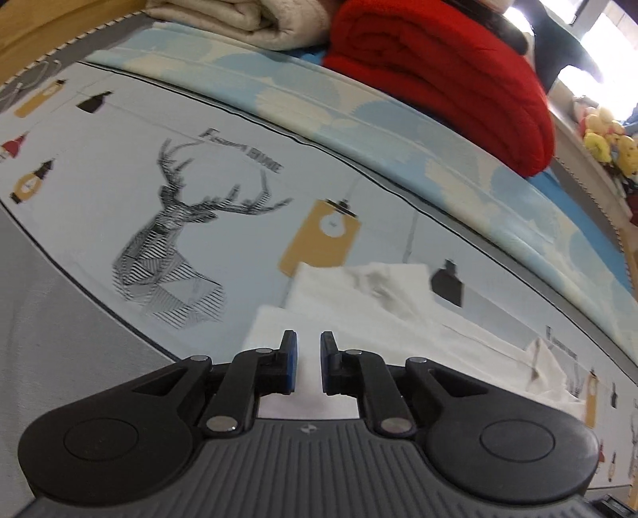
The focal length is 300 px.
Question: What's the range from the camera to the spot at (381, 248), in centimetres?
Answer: 35.3 centimetres

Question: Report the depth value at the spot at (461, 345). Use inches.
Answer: 12.6 inches

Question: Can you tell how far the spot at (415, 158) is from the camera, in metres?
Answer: 0.451 metres

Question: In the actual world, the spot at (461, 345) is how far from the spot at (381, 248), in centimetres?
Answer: 15.7 centimetres

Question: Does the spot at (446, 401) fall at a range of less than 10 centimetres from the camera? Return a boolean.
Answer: True

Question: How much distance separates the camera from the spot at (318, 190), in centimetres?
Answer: 36.7 centimetres

